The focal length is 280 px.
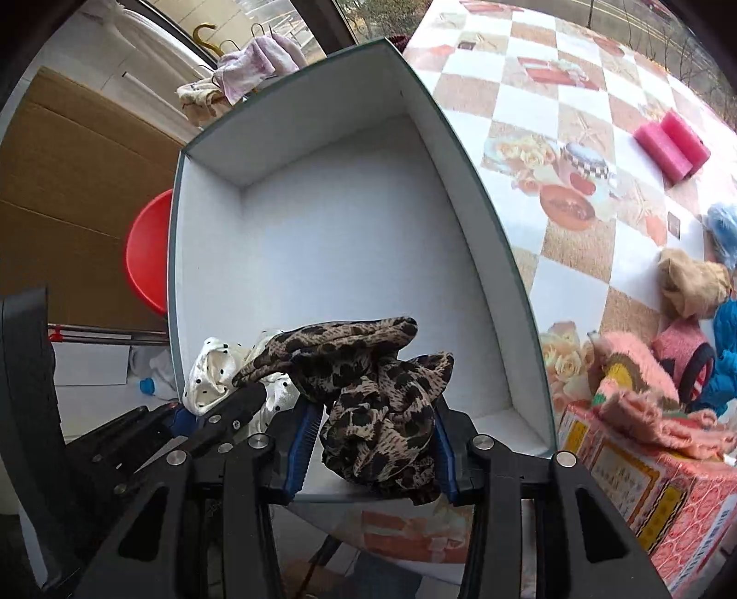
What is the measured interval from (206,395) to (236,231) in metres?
0.165

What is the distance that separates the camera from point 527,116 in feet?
0.637

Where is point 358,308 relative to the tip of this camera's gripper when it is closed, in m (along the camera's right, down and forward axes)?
(-0.011, -0.041, 0.093)

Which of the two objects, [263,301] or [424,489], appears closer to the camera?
[424,489]

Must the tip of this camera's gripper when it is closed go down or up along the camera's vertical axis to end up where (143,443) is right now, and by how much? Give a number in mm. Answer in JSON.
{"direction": "down", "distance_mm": 39}

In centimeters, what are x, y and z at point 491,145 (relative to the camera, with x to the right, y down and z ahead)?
(10.7, -15.2, 20.5)

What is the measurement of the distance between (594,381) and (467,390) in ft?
0.345

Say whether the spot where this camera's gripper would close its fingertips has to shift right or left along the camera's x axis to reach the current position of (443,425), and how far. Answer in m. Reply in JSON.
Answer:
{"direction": "right", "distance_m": 0.021}

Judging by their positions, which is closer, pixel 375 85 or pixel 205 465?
pixel 205 465

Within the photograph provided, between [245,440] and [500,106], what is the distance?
0.322 metres

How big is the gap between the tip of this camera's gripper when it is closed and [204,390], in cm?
10.3

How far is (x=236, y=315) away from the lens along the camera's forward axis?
0.774 ft

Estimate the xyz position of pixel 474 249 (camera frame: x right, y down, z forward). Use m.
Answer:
(0.071, -0.046, 0.183)

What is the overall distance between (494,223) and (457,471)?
0.100m

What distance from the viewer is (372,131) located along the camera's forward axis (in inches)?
9.20

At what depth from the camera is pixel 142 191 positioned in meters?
0.505

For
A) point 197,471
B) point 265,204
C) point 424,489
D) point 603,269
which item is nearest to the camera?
point 197,471

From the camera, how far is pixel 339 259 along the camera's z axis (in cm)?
23.2

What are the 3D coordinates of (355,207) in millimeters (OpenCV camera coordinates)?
(-14, -93, 233)

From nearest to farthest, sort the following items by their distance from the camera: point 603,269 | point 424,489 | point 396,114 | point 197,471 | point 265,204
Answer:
point 197,471 < point 424,489 < point 603,269 < point 396,114 < point 265,204

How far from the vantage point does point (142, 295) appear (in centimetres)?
39.7

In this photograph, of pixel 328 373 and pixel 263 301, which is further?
pixel 263 301

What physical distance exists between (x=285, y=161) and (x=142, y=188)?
0.588 metres

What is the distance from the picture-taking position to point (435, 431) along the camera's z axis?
83mm

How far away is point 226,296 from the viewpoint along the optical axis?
0.224 meters

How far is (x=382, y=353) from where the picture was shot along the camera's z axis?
9.1cm

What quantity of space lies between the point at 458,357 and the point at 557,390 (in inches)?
3.28
